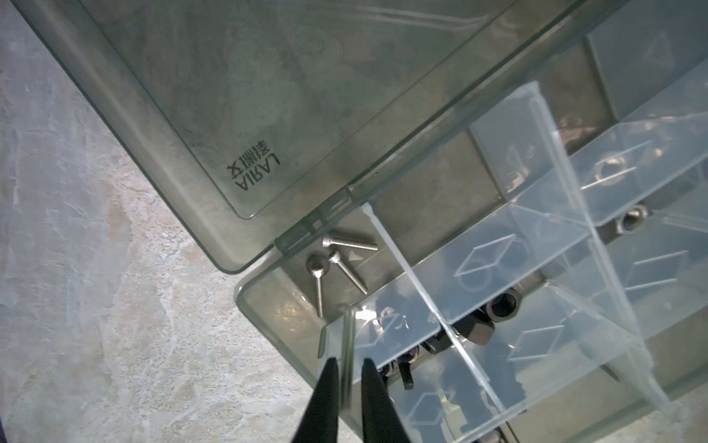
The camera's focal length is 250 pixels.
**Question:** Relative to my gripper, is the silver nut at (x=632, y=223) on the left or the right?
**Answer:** right

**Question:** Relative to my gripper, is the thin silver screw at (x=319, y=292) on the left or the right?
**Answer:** left

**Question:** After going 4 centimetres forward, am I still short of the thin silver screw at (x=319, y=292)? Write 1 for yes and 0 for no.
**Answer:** 1

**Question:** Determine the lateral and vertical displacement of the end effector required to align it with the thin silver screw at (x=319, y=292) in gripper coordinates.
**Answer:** 2.0 centimetres left, then 2.4 centimetres down

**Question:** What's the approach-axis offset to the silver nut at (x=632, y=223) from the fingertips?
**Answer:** 7.7 centimetres

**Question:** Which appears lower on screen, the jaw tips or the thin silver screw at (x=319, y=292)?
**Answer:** the jaw tips

